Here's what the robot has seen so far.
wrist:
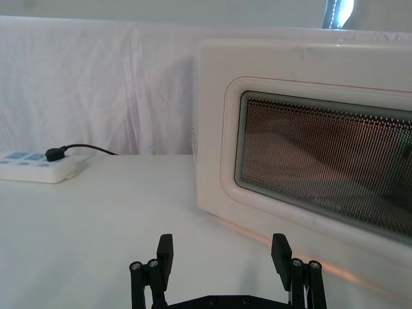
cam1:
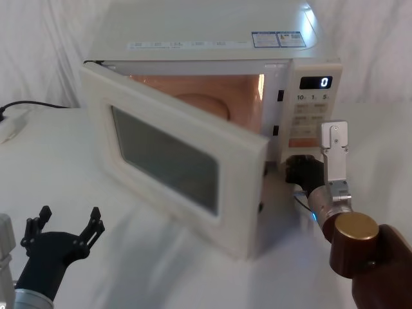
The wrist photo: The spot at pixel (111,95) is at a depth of 61.9 centimetres.
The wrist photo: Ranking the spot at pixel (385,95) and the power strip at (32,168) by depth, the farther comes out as the power strip at (32,168).
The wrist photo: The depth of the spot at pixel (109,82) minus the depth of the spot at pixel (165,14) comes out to -14.7 centimetres.
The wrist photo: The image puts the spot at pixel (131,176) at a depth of 51.1 centimetres.
